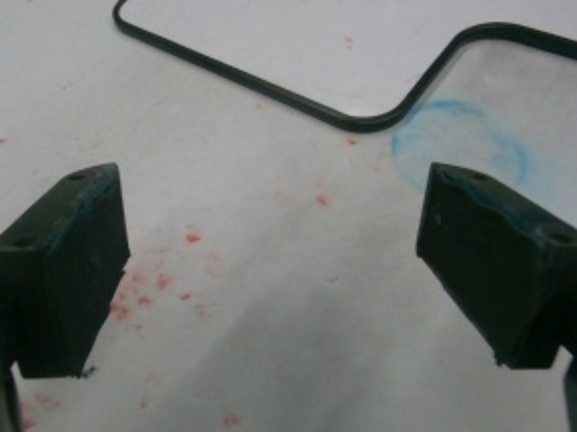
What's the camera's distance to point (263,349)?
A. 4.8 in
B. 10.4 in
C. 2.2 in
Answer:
A
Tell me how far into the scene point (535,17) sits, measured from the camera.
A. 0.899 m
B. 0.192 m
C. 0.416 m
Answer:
B
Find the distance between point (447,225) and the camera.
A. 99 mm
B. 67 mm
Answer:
A
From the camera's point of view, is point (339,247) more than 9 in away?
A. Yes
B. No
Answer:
B
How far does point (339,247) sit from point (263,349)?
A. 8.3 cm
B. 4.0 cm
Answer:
B
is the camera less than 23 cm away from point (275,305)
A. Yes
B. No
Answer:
A
